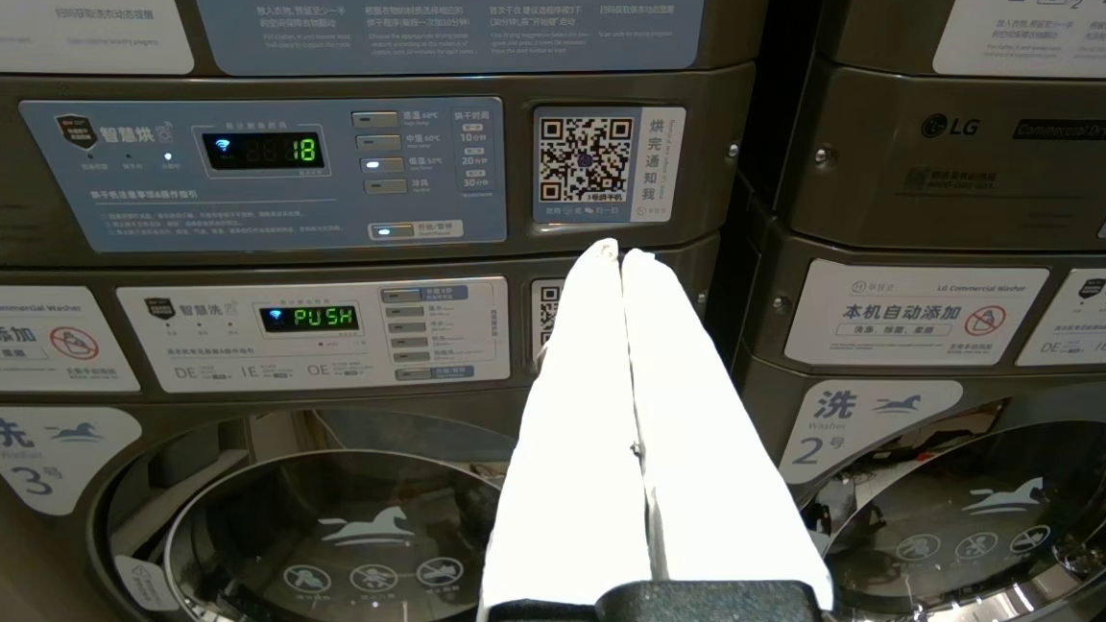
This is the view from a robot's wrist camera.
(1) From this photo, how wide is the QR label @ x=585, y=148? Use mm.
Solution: 61 mm.
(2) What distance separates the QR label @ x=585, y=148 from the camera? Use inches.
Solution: 16.3 in.
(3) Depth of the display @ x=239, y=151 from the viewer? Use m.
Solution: 0.382 m.
